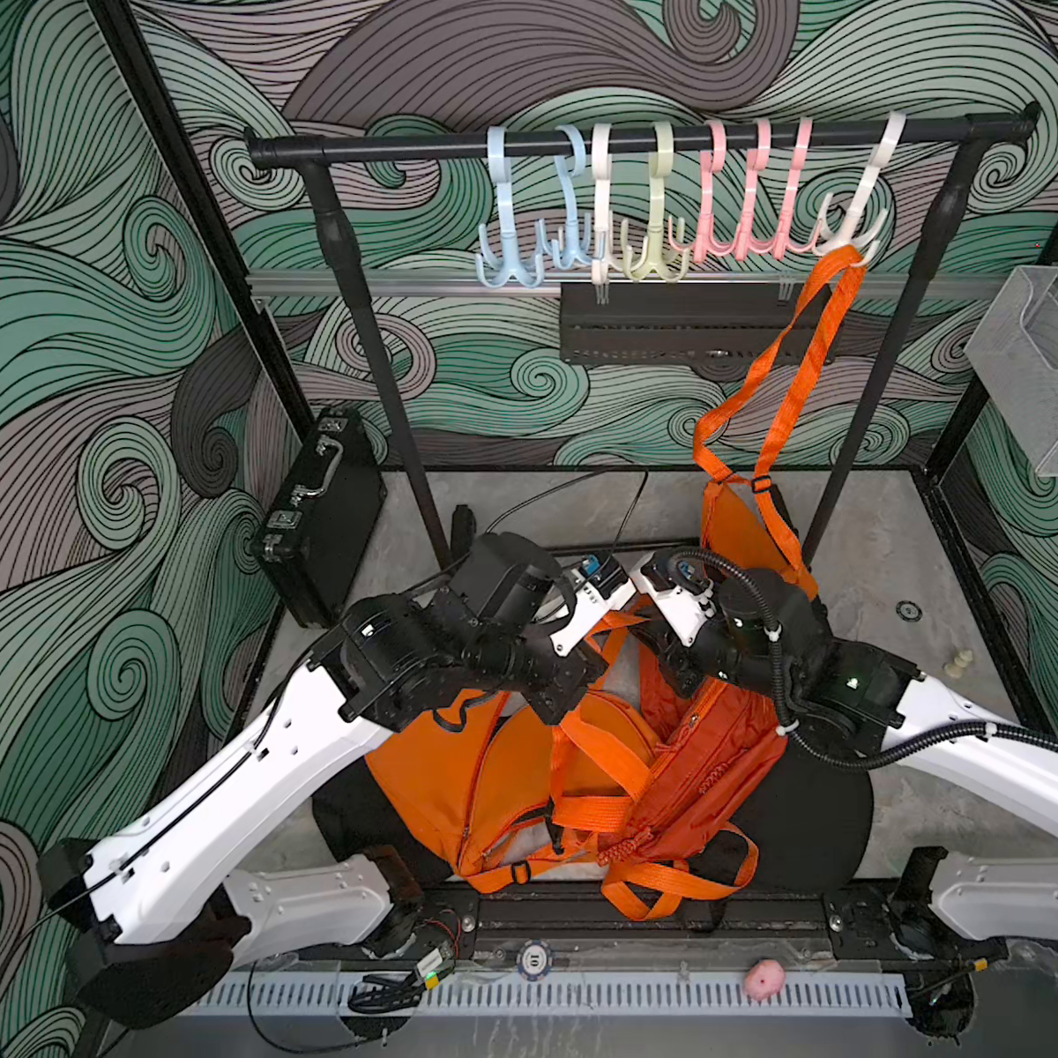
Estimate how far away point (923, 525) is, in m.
1.17
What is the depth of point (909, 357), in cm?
110.4
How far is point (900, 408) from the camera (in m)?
1.19
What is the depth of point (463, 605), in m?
0.47
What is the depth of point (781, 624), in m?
0.51
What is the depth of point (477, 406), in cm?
119.2
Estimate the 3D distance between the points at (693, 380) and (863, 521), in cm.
40.2
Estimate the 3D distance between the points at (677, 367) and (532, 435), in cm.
30.5
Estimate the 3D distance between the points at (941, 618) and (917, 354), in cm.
44.7
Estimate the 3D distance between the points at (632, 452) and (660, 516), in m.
0.17
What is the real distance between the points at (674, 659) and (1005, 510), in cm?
78.9
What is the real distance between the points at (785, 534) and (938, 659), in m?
0.36
